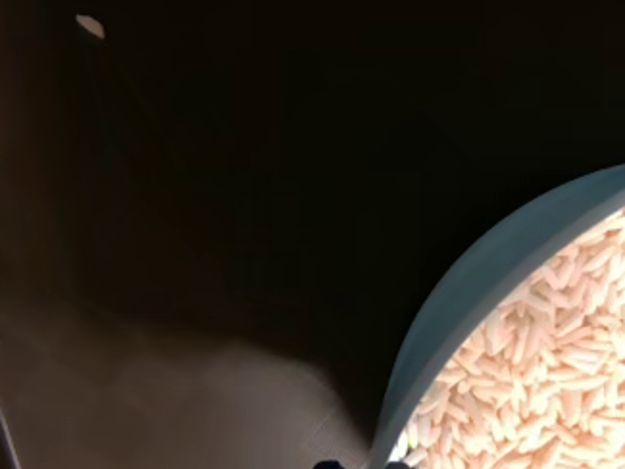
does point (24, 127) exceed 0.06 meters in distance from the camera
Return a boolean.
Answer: true
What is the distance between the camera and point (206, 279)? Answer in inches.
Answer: 4.5 inches
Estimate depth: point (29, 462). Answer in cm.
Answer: 12.4 centimeters
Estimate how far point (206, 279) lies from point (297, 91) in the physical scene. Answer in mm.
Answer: 37 millimeters
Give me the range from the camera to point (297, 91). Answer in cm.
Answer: 10.8 centimeters
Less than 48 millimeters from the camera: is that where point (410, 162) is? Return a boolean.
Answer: false
